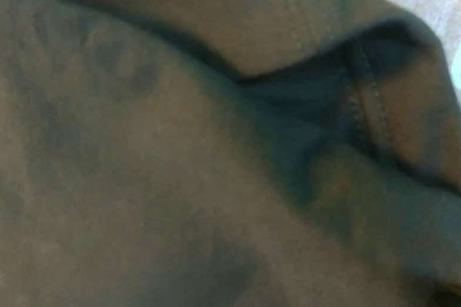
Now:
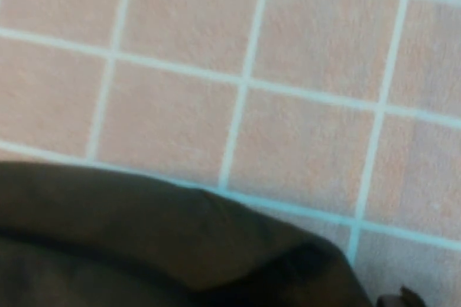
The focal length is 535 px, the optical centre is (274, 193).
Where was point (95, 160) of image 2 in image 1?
out of view
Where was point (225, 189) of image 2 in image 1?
out of view
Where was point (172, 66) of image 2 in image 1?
out of view
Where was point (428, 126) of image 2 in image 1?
out of view
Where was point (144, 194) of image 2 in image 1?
out of view
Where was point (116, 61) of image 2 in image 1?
out of view
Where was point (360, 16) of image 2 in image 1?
out of view
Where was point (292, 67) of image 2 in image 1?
out of view
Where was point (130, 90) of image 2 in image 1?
out of view
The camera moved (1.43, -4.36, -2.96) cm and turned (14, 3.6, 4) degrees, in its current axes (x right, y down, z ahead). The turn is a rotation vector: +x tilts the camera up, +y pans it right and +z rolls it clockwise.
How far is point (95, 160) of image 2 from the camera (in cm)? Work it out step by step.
In image 1: out of view, so can't triangulate
Depth ≈ 18.5 cm
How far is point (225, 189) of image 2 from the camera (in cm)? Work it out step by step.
In image 1: out of view, so can't triangulate
Depth ≈ 18.1 cm
